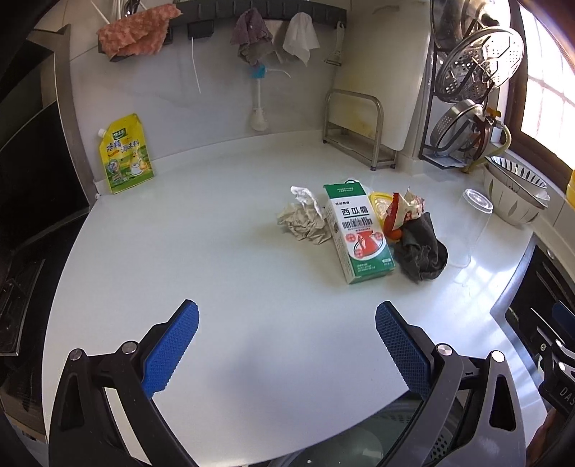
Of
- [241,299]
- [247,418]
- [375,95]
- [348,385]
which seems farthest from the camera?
[375,95]

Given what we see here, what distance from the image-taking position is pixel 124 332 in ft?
0.57

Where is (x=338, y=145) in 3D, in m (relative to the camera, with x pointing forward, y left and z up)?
(0.537, -0.135, 0.253)

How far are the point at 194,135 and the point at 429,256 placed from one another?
538 millimetres

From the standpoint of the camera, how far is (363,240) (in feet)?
0.74

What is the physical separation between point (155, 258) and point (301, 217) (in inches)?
7.93

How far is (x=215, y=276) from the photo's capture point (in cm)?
23.9

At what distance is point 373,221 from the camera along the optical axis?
0.781ft

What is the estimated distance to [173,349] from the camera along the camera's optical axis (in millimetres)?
77

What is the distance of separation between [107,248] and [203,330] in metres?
0.24

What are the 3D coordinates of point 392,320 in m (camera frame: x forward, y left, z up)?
(0.090, -0.049, -0.038)

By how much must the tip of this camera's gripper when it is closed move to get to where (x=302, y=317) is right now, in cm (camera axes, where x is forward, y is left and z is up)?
(7.1, -1.4, -3.9)

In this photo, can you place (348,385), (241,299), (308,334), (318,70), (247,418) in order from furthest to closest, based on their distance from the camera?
(318,70), (241,299), (308,334), (348,385), (247,418)

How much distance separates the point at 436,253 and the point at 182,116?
0.56 metres

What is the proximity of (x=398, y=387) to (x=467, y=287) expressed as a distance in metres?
0.17

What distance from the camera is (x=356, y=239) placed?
227 mm

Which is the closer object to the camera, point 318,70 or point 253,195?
point 253,195

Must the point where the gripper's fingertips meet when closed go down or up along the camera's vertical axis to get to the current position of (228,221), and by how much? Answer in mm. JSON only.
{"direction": "up", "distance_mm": 62}

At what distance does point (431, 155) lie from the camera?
1.378 feet

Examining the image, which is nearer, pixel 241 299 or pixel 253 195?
pixel 241 299

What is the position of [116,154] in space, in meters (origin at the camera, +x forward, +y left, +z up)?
(0.376, 0.405, 0.204)

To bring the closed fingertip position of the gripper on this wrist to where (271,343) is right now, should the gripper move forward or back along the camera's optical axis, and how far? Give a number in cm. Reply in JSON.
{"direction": "forward", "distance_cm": 5.1}

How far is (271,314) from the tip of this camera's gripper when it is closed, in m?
0.08

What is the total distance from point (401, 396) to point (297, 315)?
129mm

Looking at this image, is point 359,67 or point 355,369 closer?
point 355,369

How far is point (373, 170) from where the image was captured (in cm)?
45.1

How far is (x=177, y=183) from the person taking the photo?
421 millimetres
